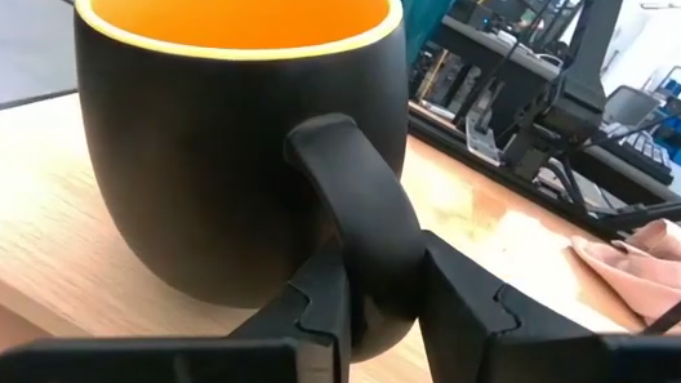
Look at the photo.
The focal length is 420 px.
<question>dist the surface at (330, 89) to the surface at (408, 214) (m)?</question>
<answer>0.036m</answer>
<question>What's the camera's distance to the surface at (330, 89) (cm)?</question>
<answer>10.1cm</answer>
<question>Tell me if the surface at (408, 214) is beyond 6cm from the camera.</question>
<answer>yes</answer>
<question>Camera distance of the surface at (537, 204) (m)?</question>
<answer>0.570m</answer>
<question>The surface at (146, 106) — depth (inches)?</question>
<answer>3.8in</answer>
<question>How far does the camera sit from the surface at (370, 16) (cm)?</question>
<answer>13.6cm</answer>
